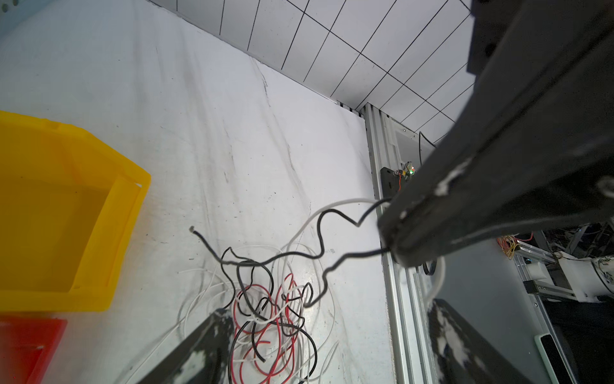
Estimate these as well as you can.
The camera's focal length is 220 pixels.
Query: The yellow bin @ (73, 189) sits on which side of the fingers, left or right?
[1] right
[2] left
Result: [2]
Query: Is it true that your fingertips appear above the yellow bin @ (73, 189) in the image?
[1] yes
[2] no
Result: [2]
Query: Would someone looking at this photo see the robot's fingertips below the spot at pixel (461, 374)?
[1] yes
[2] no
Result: [2]
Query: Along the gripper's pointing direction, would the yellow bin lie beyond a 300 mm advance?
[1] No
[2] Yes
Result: [1]
